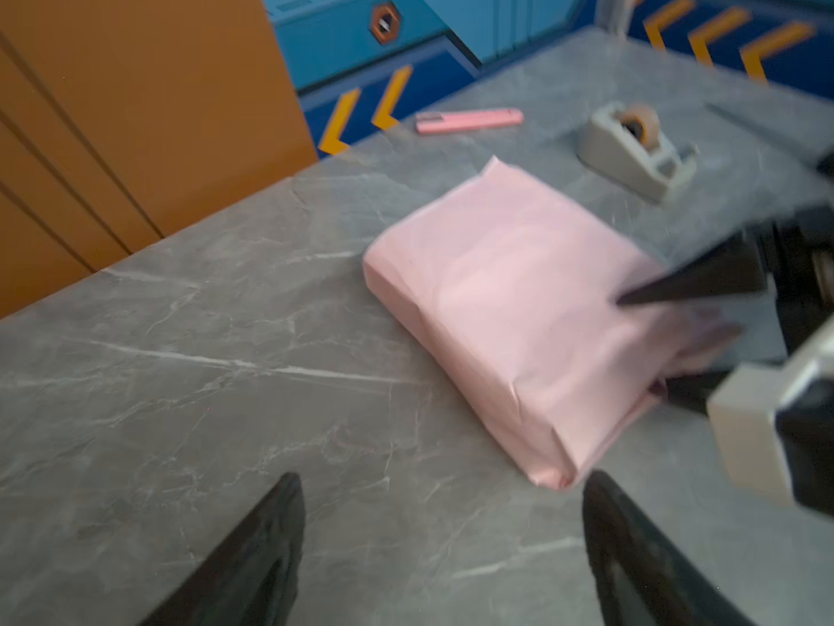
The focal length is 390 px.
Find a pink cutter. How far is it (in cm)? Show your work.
Pixel: (434, 123)
Endpoints: (416, 123), (524, 118)
Size in pixels = sqrt((524 - 416)^2 + (123 - 118)^2) = 108 px
Physical size ≈ 14.3 cm
Distance from the camera = focal length * physical size / size in pixels = 390 * 14.3 / 108 = 51.6 cm
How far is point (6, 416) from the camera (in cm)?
31.1
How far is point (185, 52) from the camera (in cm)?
37.5
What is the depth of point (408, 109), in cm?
56.7
